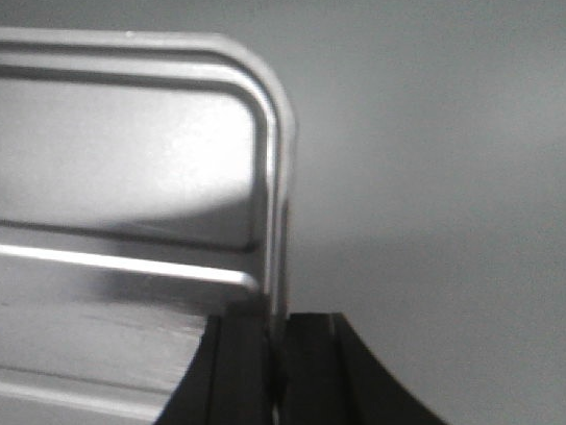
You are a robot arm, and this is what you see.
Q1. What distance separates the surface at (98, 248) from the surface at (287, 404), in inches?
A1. 2.7 inches

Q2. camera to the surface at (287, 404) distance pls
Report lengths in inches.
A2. 3.4 inches

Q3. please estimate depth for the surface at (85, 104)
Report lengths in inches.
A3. 4.9 inches

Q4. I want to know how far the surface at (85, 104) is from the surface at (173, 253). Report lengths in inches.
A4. 1.7 inches

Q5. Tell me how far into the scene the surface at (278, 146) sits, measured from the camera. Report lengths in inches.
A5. 4.6 inches

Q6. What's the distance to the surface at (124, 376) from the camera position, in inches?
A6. 5.7 inches

